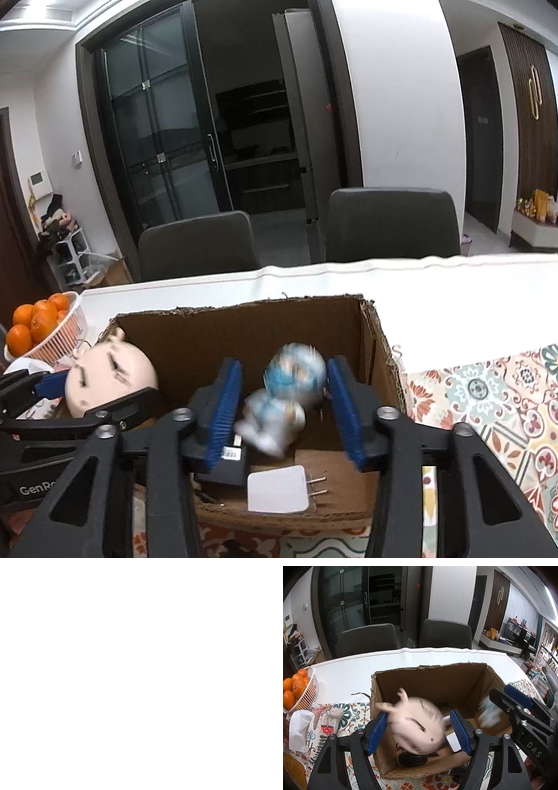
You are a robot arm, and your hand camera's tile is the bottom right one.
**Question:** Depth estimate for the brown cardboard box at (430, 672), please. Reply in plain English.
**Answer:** Its depth is about 178 mm.

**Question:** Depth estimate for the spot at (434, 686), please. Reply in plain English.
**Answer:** Its depth is about 208 mm.

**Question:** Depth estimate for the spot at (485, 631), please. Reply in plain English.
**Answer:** Its depth is about 2040 mm.

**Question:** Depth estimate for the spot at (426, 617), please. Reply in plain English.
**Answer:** Its depth is about 1104 mm.

